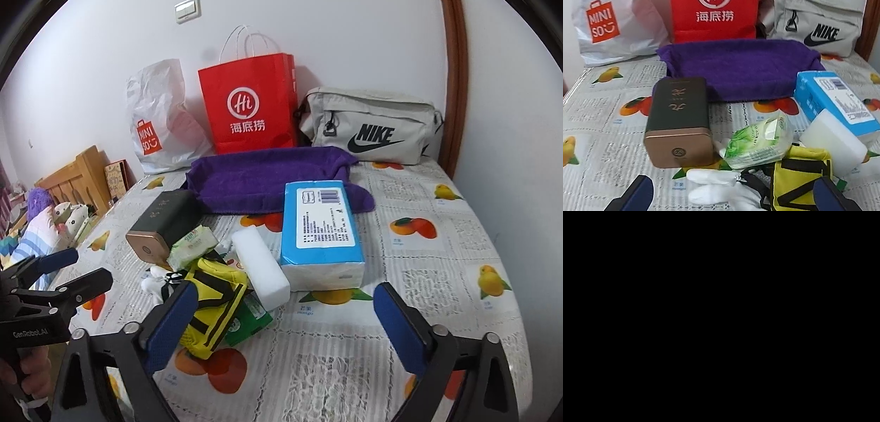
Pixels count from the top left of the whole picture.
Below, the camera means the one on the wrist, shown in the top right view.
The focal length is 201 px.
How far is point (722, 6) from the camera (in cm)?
44.8
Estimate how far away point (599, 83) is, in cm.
38.7
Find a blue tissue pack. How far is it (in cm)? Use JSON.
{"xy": [835, 100], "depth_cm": 28.2}
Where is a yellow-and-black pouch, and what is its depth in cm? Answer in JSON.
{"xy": [798, 198], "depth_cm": 19.8}
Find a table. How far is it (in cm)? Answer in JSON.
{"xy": [573, 188], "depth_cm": 20.4}
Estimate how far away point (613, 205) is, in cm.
7.3
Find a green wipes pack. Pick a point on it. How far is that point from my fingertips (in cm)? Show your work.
Where the fingertips would meet: pixel (732, 173), depth ≈ 13.1 cm
Green wipes pack: pixel (757, 144), depth ≈ 20.9 cm
Forward = object depth − fingertip depth = 20.9 − 13.1 = 7.8 cm
Right of the fingertips ≈ 2.6 cm
Down from the fingertips ≈ -1.1 cm
Distance = √(forward² + right² + down²) = √(7.8² + 2.6² + (-1.1)²) = 8.3 cm
